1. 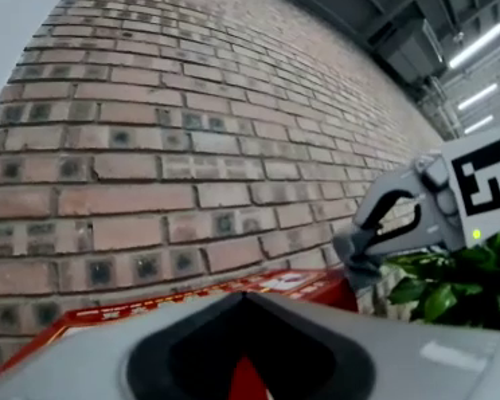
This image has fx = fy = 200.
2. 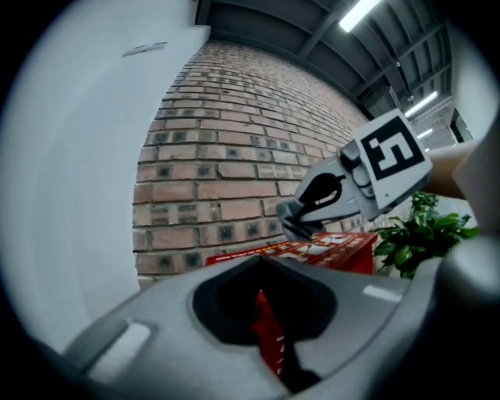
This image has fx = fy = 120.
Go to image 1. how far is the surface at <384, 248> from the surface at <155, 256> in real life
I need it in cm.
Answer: roughly 32 centimeters
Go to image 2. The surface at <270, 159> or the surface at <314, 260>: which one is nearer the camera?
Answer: The surface at <314, 260>, it seems.
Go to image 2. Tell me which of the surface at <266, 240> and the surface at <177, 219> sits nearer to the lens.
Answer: Pretty sure it's the surface at <177, 219>.
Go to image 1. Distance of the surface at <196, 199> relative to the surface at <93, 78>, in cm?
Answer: Roughly 35 centimeters in a straight line.
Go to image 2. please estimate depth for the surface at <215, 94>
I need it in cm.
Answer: I'd estimate 39 centimeters.
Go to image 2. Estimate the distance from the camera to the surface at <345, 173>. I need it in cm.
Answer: Approximately 14 centimeters.
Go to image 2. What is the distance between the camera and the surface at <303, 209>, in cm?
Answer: About 18 centimeters from the camera.
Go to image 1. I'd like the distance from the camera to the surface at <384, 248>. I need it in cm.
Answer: Looks like 21 centimeters.
